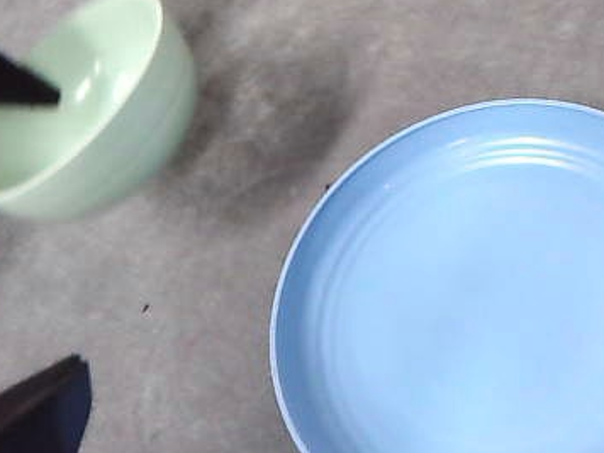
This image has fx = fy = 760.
- Report the depth value at the point at 443,24. Measure in mm.
- 434 millimeters
- how far away is the point at 603,43 from the camera in this shot
Measure in mm.
- 378 millimeters
- How far away from the viewer does the point at 396,26 sit? Measure in mm.
- 452 millimeters
- Find the distance between the point at 591,87 and the camera. Measure in mm.
- 369 millimeters
- Say how far the point at 201,280 is from the point at 209,72. Measure in mm.
- 157 millimeters
- Does the point at 209,72 appear closer to the camera than the point at 172,306 in this picture? Return a boolean.
- false
- At what distance from the camera does the point at 201,280 appear? Measure in mm.
- 425 millimeters
